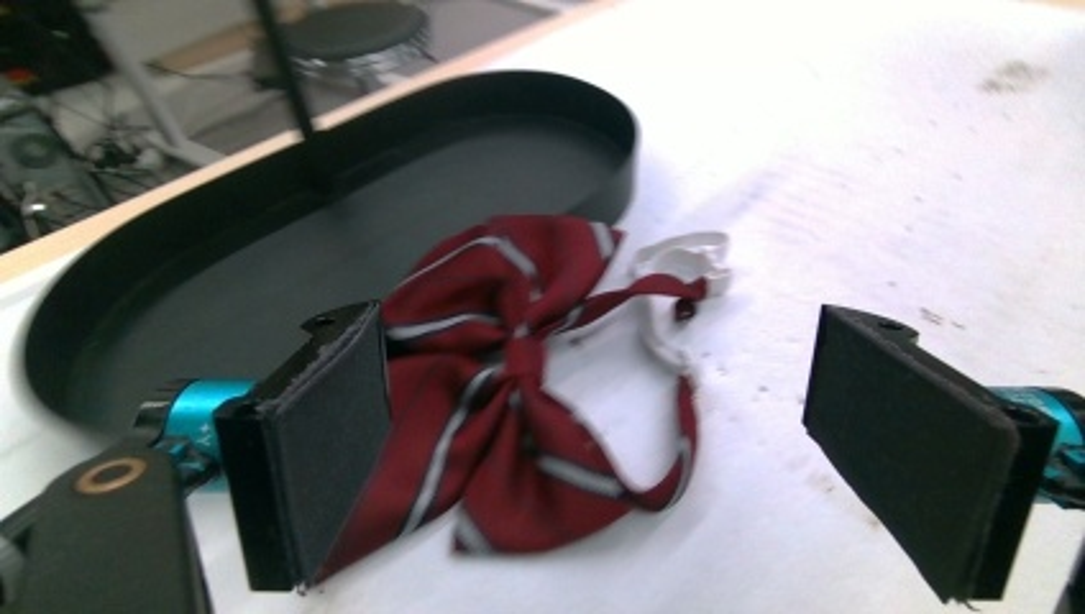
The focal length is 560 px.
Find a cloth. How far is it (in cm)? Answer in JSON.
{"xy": [492, 451], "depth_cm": 19.2}
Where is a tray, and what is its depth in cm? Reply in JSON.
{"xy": [295, 236], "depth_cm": 29.4}
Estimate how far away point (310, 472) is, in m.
0.072
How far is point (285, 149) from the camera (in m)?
0.300
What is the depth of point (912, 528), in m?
0.076
